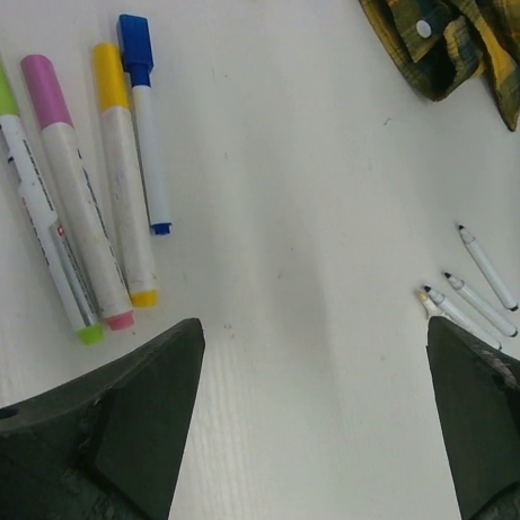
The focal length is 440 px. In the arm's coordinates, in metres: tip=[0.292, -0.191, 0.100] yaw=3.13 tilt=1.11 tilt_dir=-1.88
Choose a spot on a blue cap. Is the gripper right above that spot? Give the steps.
Blue cap: at (134, 36)
Going straight down, the gripper lands at: (225, 331)
Gap right in the picture ~ -0.054 m
Gap up in the picture ~ 0.136 m
Picture right, in the arm's axes = (cos(yaw), sin(yaw)) = (cos(3.13), sin(3.13)) = (-1.000, 0.012)
Picture up, in the arm's axes = (-sin(yaw), cos(yaw)) = (-0.012, -1.000)
Move = gap right * picture right + gap up * picture up = -0.054 * (-1.000, 0.012) + 0.136 * (-0.012, -1.000) = (0.052, -0.137) m
Goal = tip + move = (0.292, -0.191) + (0.052, -0.137) = (0.344, -0.328) m
Length of the move = sqrt(0.052**2 + (-0.137)**2) = 0.147 m
Lined up (within 0.02 m)? 0.147 >= 0.02, so no
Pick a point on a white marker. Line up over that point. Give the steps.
White marker: at (469, 241)
Going straight down, the gripper lands at: (225, 331)
Gap right in the picture ~ 0.186 m
Gap up in the picture ~ 0.067 m
Picture right, in the arm's axes = (cos(yaw), sin(yaw)) = (cos(3.13), sin(3.13)) = (-1.000, 0.012)
Picture up, in the arm's axes = (-sin(yaw), cos(yaw)) = (-0.012, -1.000)
Move = gap right * picture right + gap up * picture up = 0.186 * (-1.000, 0.012) + 0.067 * (-0.012, -1.000) = (-0.187, -0.065) m
Goal = tip + move = (0.292, -0.191) + (-0.187, -0.065) = (0.105, -0.256) m
Length of the move = sqrt((-0.187)**2 + (-0.065)**2) = 0.198 m
Lined up to begin with (within 0.02 m)? 0.198 >= 0.02, so no
